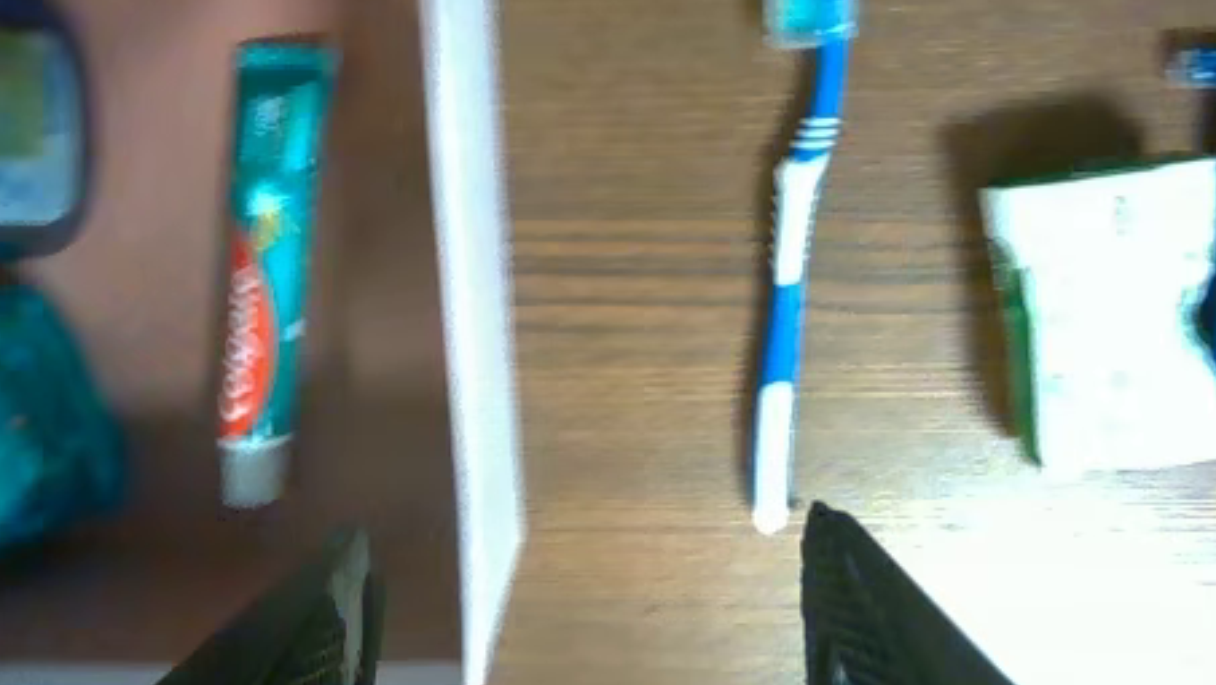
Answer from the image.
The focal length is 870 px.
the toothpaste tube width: 2.3 cm
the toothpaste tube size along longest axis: 14.5 cm
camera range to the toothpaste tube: 27.3 cm
